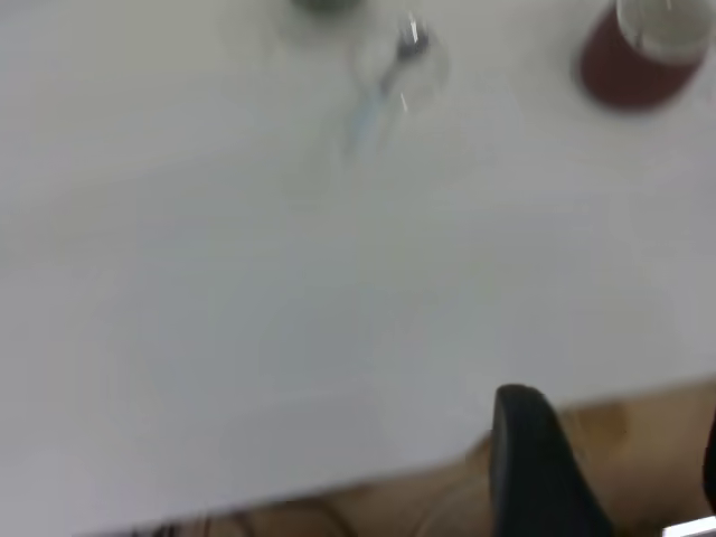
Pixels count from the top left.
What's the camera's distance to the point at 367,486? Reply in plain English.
I'd say 527mm.

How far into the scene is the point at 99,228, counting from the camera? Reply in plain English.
That's 570mm.

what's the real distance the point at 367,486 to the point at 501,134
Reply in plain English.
Looks like 312mm.

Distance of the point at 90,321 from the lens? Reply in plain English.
Around 549mm.

